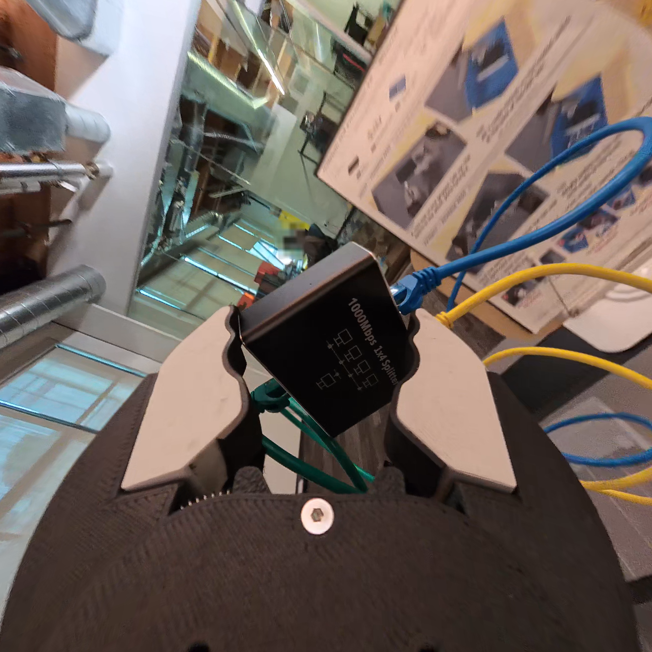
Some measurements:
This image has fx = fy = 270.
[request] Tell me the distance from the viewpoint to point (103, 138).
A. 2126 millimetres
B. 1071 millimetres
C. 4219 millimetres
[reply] A
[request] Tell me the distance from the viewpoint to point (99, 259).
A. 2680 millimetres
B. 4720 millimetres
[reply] A
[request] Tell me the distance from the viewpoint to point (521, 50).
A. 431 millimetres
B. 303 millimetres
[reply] B
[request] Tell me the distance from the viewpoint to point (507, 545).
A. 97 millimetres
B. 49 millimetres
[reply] B
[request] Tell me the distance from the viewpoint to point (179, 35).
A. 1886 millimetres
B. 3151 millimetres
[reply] A
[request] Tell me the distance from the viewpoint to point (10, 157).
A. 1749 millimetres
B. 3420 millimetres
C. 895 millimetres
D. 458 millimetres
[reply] A
